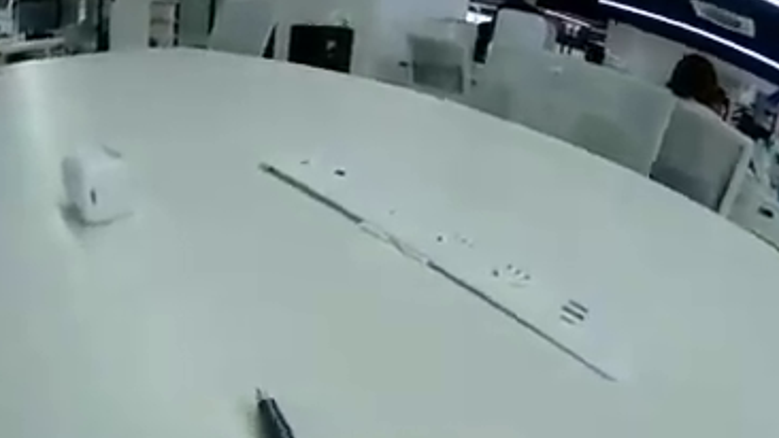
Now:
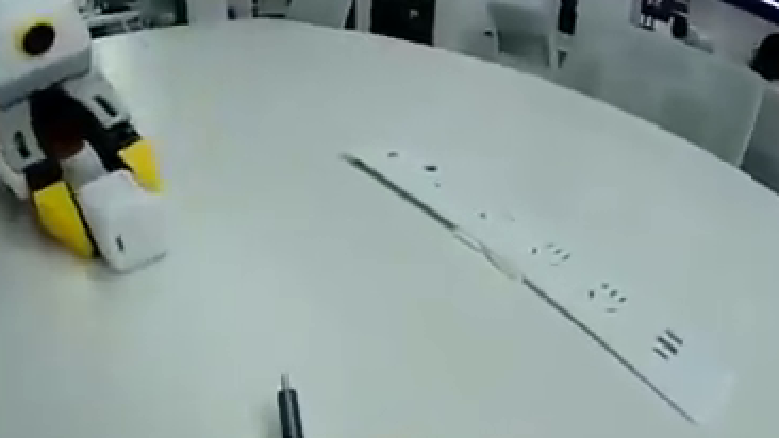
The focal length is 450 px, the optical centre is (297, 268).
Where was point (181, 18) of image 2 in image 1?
[103, 46]
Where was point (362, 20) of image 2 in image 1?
[281, 50]
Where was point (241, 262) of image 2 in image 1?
[173, 254]
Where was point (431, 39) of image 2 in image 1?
[348, 68]
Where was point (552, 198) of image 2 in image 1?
[461, 202]
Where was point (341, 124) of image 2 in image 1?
[261, 141]
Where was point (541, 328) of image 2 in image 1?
[454, 303]
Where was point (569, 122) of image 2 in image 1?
[479, 140]
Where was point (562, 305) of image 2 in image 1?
[473, 284]
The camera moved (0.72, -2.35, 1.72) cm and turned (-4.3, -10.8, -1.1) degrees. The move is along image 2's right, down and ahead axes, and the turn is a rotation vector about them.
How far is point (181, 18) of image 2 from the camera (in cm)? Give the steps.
Match in image 1: (103, 46)
Lens distortion: too large to triangulate
Depth ≈ 535.2 cm
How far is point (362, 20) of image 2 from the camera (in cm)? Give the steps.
Match in image 1: (281, 50)
Lens distortion: too large to triangulate
Depth ≈ 281.4 cm
